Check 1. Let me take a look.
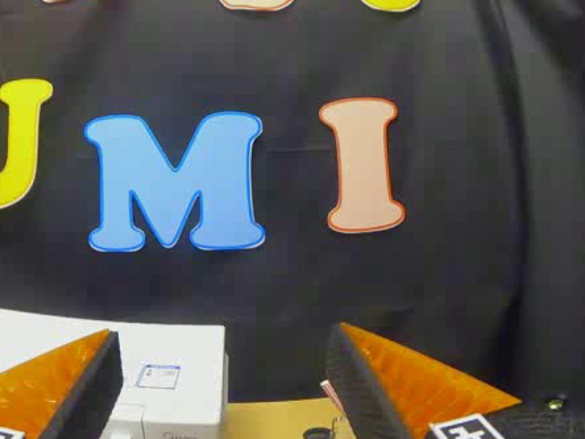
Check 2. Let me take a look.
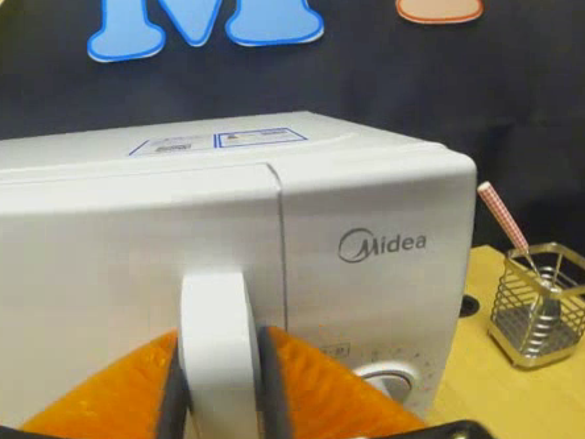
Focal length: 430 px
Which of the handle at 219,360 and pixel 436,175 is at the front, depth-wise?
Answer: the handle at 219,360
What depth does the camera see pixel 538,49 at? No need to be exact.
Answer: 571 mm
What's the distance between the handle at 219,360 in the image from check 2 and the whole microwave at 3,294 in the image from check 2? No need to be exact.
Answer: 82 mm
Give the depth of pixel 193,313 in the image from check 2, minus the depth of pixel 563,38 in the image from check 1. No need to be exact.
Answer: -521 mm
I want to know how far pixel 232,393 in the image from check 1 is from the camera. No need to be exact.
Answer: 831 mm
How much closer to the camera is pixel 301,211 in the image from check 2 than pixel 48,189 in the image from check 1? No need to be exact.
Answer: 617 mm
